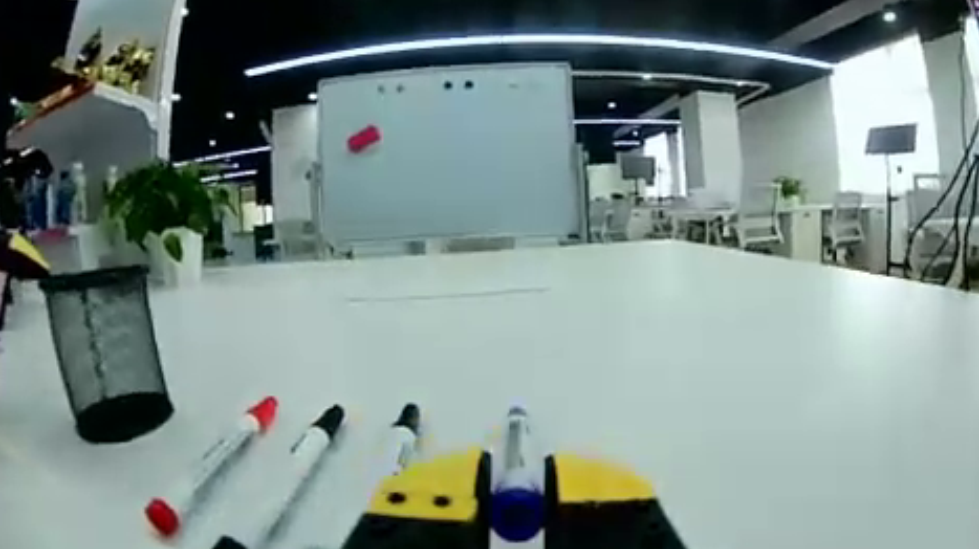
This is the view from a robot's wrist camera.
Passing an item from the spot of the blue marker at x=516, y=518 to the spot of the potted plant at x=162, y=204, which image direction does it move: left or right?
left

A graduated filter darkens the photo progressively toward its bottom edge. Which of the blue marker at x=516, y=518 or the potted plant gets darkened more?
the blue marker

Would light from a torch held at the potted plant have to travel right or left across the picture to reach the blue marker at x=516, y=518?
right

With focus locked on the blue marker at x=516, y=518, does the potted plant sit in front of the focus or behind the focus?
behind the focus

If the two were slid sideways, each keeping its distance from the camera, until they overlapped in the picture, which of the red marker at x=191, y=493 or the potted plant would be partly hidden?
the potted plant

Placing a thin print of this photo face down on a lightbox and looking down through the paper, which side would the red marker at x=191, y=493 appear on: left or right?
right

